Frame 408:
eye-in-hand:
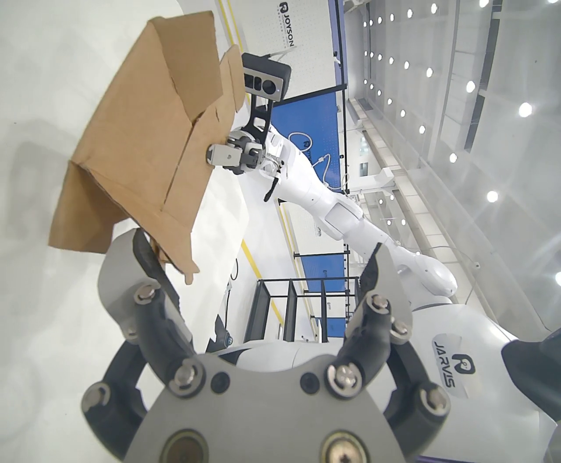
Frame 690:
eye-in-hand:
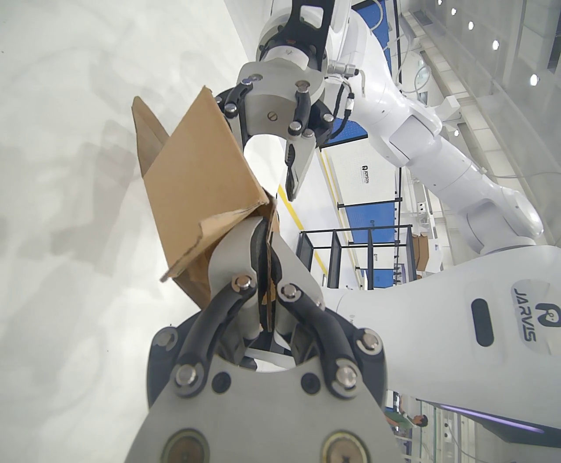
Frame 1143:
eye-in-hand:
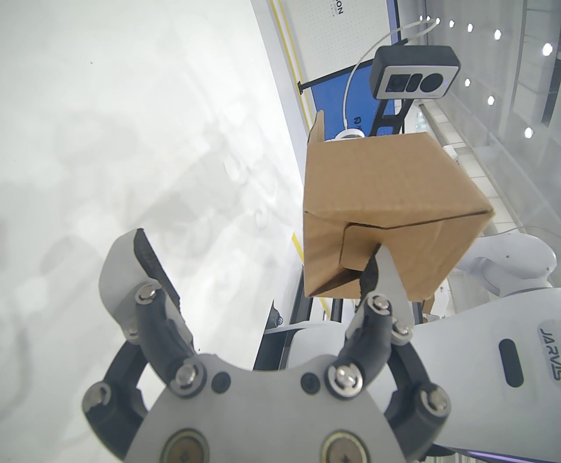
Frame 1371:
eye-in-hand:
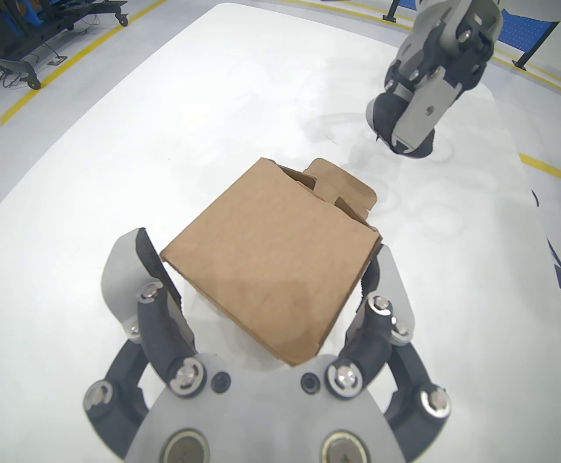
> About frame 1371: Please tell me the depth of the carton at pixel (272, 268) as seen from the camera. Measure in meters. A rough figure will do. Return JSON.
{"answer_m": 0.1}
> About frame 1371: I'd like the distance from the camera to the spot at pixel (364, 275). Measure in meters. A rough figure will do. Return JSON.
{"answer_m": 0.1}
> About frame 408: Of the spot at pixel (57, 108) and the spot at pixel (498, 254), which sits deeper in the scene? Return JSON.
{"answer": "spot at pixel (498, 254)"}
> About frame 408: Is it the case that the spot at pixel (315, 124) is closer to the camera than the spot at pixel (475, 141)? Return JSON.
{"answer": true}
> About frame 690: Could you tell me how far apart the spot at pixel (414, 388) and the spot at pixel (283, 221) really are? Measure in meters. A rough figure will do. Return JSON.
{"answer_m": 1.8}
